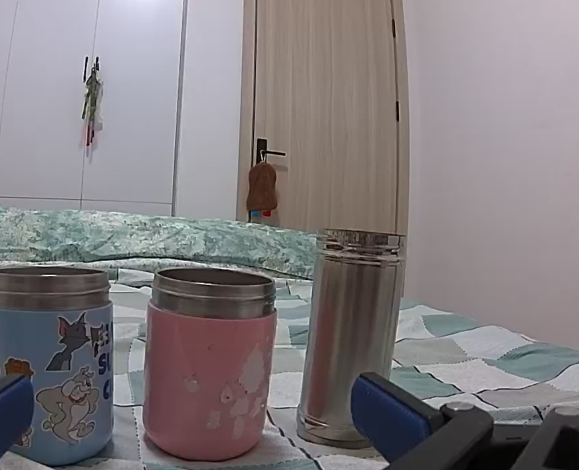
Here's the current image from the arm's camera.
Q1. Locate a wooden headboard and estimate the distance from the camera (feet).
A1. I can't see the wooden headboard here.

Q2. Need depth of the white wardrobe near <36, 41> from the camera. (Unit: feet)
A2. ~6.9 feet

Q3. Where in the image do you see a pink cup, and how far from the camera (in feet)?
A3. <210, 362>, 0.9 feet

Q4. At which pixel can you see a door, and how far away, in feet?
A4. <322, 102>, 8.2 feet

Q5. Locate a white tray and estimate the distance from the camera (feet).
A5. I don't see any white tray in this image.

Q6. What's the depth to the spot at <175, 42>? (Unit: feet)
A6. ~7.5 feet

